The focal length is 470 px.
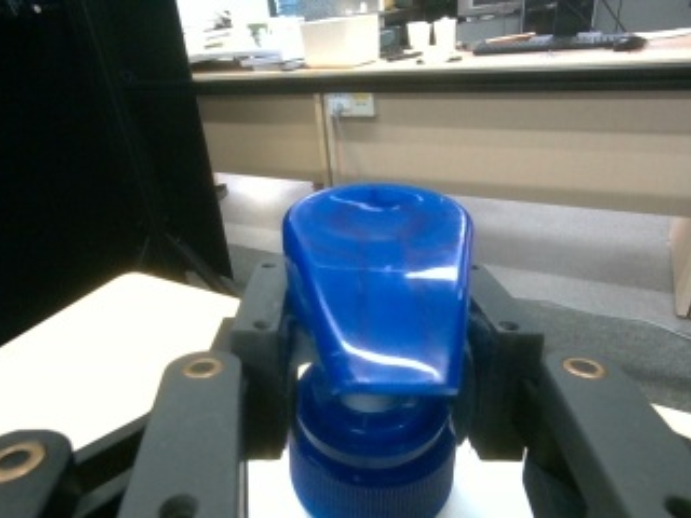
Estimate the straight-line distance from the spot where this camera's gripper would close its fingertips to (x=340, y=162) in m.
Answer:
1.641

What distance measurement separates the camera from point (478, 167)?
1.500 m

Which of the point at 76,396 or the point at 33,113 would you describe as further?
the point at 33,113

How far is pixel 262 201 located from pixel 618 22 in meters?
1.705

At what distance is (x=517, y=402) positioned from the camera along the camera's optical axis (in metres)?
0.080

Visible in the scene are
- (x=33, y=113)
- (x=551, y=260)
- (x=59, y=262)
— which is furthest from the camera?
(x=551, y=260)

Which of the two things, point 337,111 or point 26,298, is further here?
point 337,111

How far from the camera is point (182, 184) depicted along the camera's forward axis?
1437 millimetres

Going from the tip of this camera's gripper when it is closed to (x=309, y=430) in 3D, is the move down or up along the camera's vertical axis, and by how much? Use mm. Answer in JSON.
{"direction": "down", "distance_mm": 22}

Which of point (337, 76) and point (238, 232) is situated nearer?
point (337, 76)

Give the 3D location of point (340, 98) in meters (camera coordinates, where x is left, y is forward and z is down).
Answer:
(0.020, 1.579, -0.542)

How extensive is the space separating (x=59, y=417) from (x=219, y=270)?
1.155 m

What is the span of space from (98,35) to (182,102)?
0.920 feet

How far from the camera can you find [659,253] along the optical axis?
5.752 ft

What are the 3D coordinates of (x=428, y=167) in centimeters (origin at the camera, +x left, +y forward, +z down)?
(-27.4, 157.5, -30.5)

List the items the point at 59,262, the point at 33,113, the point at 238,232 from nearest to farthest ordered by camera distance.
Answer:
the point at 33,113 < the point at 59,262 < the point at 238,232

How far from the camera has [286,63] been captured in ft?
5.430

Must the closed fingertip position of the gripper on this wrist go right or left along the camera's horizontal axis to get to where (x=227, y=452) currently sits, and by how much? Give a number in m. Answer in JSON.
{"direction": "left", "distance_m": 0.016}

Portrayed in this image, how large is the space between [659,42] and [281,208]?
1.630 metres

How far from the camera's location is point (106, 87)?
1.292 metres

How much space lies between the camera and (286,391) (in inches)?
3.16

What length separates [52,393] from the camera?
0.461 meters

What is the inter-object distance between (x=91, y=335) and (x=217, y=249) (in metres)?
0.995

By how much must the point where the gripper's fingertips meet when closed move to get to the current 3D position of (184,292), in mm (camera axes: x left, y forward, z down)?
(216, 496, 36)

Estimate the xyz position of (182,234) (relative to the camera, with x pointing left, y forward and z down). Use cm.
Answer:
(54.9, 154.7, -8.4)

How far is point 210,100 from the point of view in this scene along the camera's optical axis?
183.1cm

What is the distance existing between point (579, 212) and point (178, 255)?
1681mm
